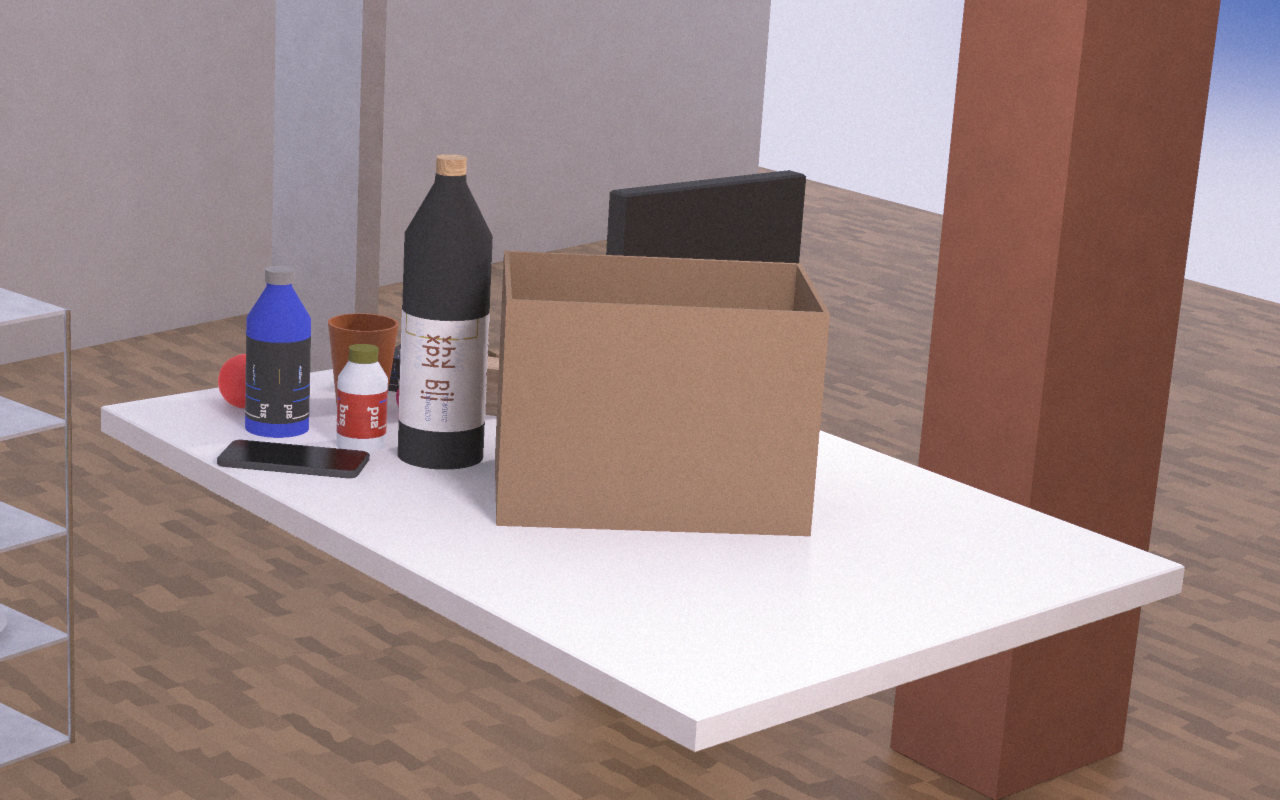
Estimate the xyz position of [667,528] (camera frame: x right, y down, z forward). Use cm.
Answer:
(2.6, 12.2, 219.3)

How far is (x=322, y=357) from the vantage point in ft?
14.894

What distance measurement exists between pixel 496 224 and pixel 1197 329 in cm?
202.3

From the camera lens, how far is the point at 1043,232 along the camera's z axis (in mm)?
3313

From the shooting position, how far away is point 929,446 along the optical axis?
11.619 ft

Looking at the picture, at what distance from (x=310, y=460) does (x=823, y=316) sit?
543mm

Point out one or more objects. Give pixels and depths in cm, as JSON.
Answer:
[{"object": "bottle", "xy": [445, 325], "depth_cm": 228.6}]

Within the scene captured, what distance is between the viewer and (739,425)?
2.168m

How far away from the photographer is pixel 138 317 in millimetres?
5754

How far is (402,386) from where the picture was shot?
233.0 cm

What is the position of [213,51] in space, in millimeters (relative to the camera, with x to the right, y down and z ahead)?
(-1062, -868, 5747)

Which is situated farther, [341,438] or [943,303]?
[943,303]

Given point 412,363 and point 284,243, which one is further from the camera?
point 284,243

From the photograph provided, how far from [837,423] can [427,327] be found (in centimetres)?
319.7

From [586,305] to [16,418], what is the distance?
5.088ft

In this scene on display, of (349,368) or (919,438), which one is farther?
(919,438)

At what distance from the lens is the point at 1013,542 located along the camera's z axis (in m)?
2.223

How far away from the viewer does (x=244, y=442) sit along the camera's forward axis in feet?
7.705
